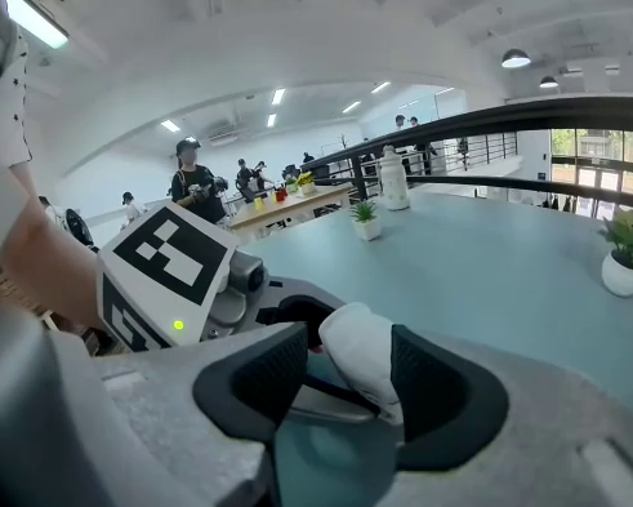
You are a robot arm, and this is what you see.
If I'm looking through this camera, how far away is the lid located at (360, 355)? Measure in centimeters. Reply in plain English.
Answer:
From the lens, the lid located at (360, 355) is about 11 centimeters away.
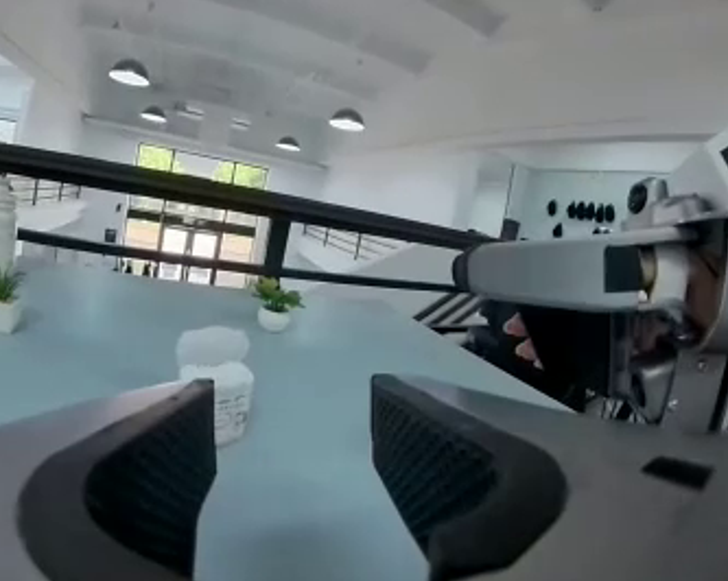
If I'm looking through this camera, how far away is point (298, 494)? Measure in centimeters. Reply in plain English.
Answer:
From the lens, point (298, 494) is about 29 centimeters away.
